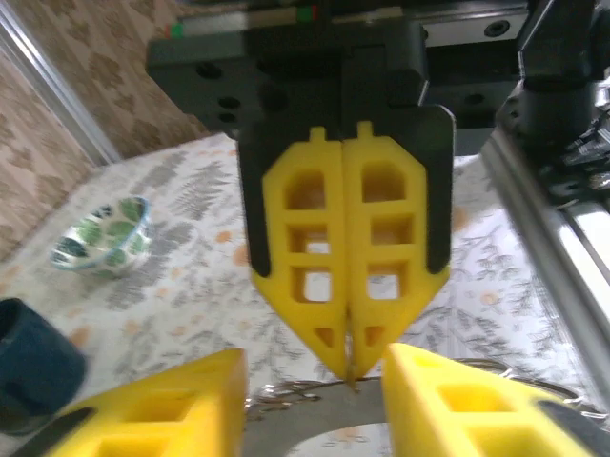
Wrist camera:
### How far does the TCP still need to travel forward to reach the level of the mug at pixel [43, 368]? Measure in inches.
5.9

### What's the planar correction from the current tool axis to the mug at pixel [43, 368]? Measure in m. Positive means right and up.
(-0.220, -0.163)

